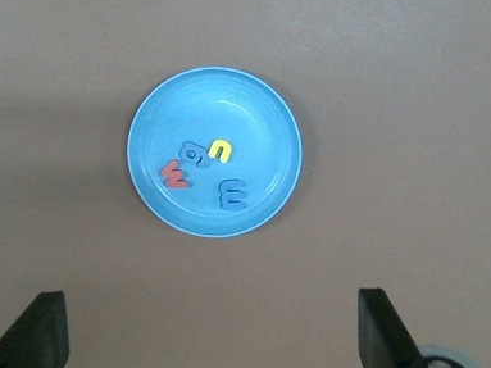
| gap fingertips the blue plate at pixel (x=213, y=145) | 41.8 centimeters |
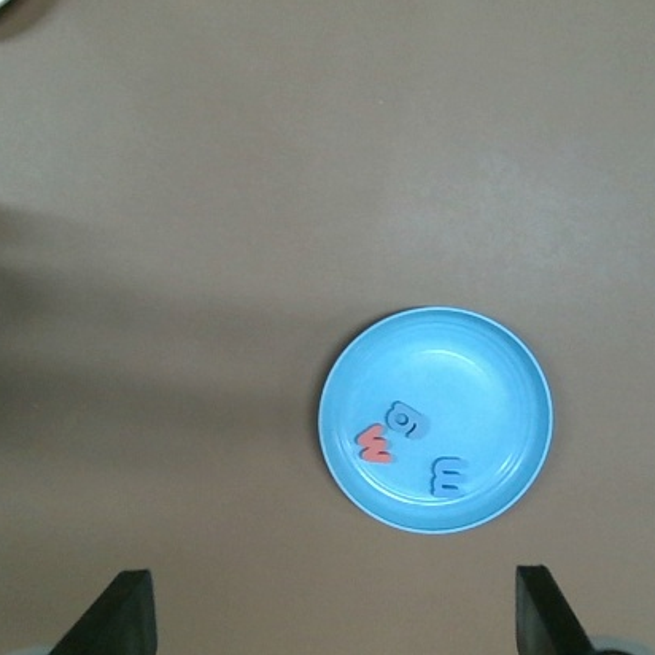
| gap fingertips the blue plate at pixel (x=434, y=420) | 38.0 centimeters |
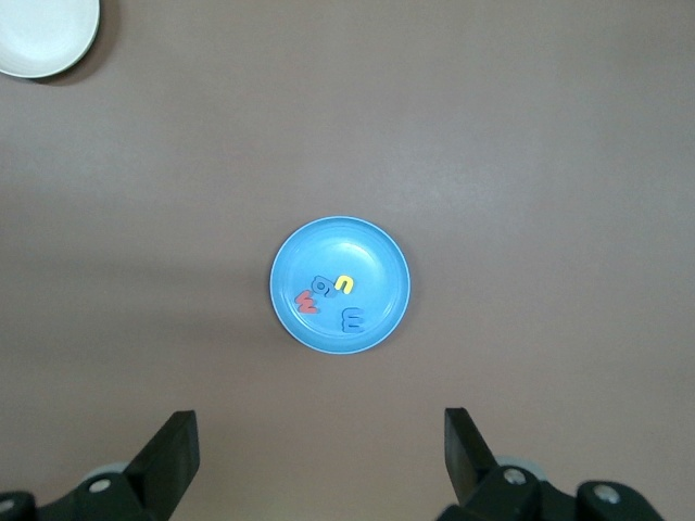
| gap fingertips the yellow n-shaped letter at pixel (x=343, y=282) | 44.9 centimeters |
